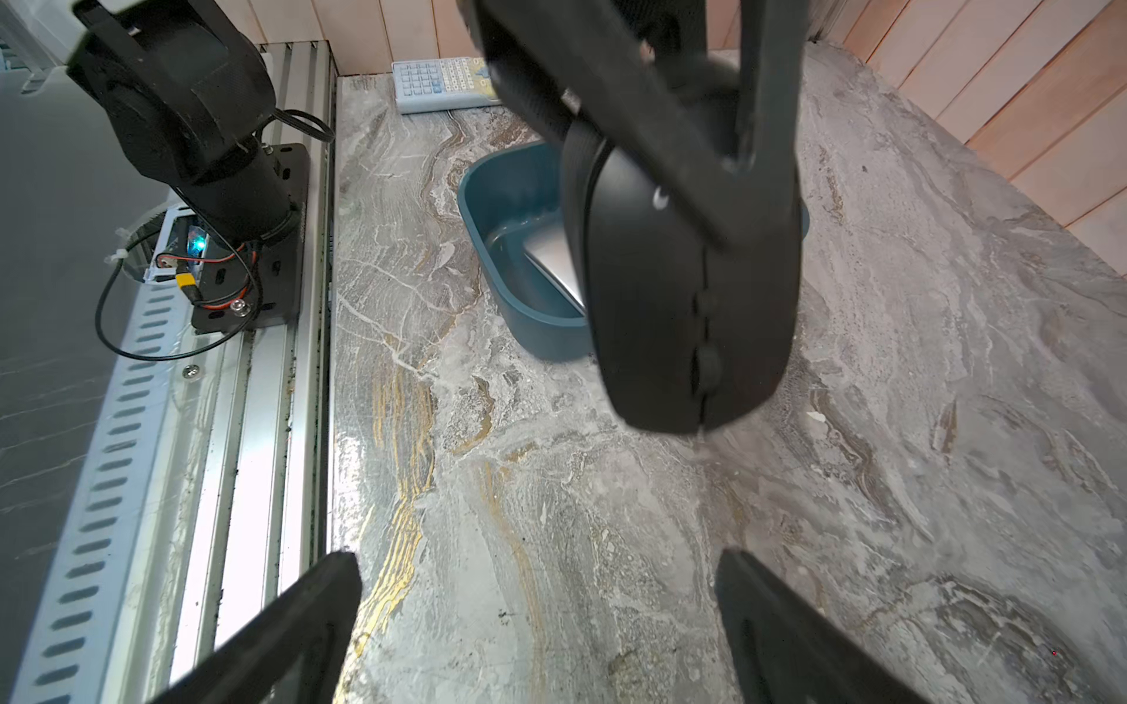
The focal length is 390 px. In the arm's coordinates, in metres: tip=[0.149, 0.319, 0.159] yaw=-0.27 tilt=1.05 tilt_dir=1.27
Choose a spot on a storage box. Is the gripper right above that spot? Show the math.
Storage box: pixel (506, 202)
Spot straight below the gripper: (529, 601)
Gap right in the picture ≈ -0.027 m
Gap up in the picture ≈ 0.269 m
Picture right, in the arm's axes = (cos(yaw), sin(yaw)) = (cos(-0.27), sin(-0.27)) = (0.964, -0.267)
Picture up, in the arm's axes = (-sin(yaw), cos(yaw)) = (0.267, 0.964)
Move = gap right × picture right + gap up × picture up = -0.027 × (0.964, -0.267) + 0.269 × (0.267, 0.964) = (0.046, 0.267) m
Goal = tip + move = (0.149, 0.319) + (0.046, 0.267) = (0.195, 0.586) m
Distance to move = √(0.046² + 0.267²) = 0.271 m
Lined up (within 0.02 m)? 0.271 ≥ 0.02, so no
